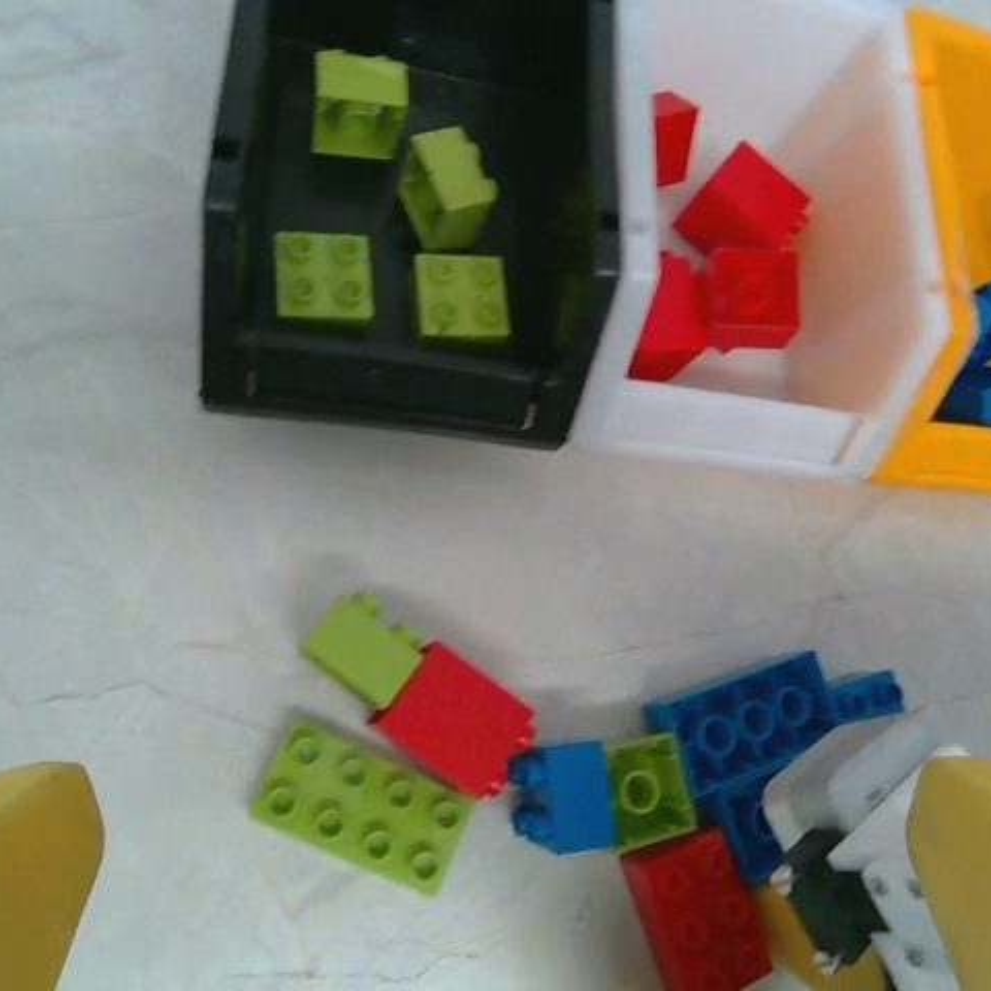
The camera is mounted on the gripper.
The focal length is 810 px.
Query: To widen the gap between the blue brick seen at (744, 723) and the lime green lego seen at (331, 793) by nudging only the lime green lego seen at (331, 793), which side of the lime green lego seen at (331, 793) do you touch, right or left, in the camera's view?
Result: Right
Query: Sweeping your eyes across this photo in one direction, from which side, left or right, should you start so that the blue brick seen at (744, 723) is seen before the small lime brick seen at (323, 269)?
Result: Right
Query: Is a small rightward camera yaw a good way to centre the small lime brick seen at (323, 269)?
Result: No
Query: To drag the lime green lego seen at (331, 793) toward the middle of the image, which side of it do you hold, right or left?
Result: Right
